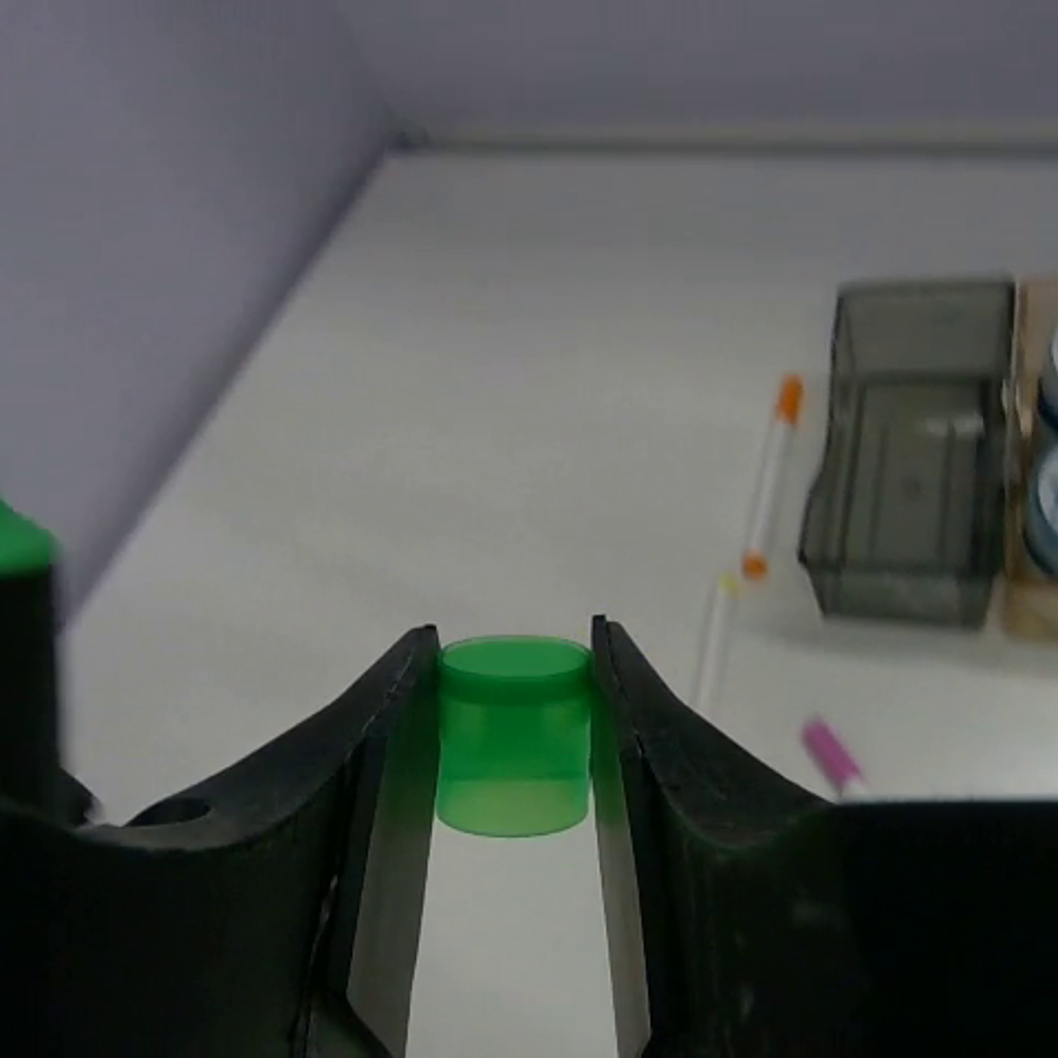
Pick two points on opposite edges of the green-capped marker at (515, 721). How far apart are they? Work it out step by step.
Real size ≈ 3.4 cm
Opposite edges: (514, 836), (517, 638)
Size in pixels = √((517 − 514)² + (836 − 638)²) = 198 px
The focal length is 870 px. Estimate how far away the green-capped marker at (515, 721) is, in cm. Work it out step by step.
Distance from the camera = focal length × real size / size in pixels = 870 × 3.4 / 198 = 14.9 cm
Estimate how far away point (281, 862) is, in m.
0.057
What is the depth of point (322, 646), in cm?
52.1
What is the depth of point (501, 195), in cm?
68.4
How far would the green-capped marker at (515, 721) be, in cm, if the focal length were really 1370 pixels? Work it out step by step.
Distance from the camera = focal length × real size / size in pixels = 1370 × 3.4 / 198 = 23.5 cm
